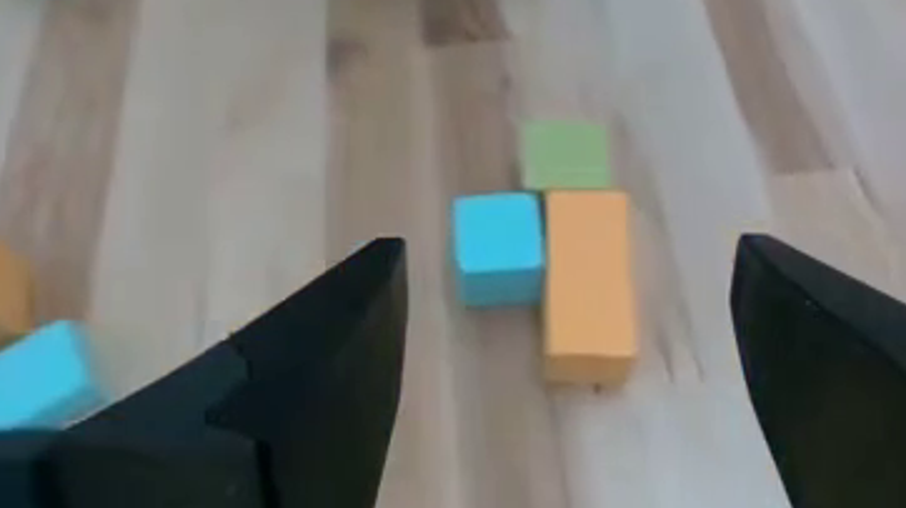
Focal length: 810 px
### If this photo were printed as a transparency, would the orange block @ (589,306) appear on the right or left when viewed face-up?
right

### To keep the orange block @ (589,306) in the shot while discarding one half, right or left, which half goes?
left

